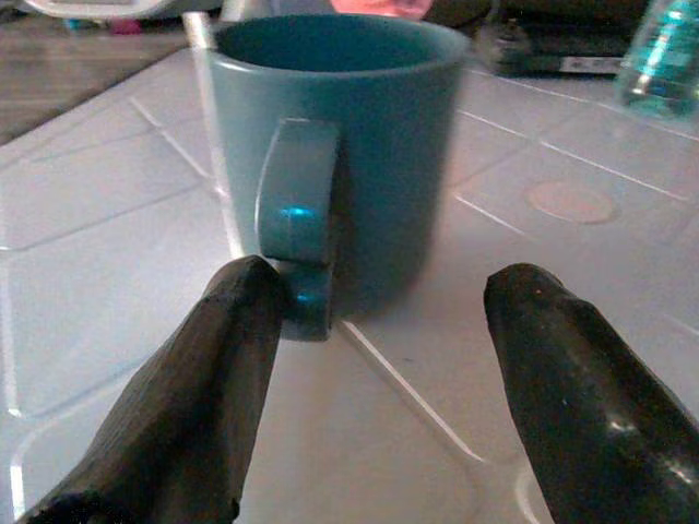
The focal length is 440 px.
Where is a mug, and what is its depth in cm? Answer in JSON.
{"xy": [333, 104], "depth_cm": 10.0}
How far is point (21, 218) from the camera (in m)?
0.21
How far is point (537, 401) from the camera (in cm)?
7.5
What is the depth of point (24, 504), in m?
0.10
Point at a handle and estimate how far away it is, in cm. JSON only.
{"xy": [295, 228], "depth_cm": 8.8}
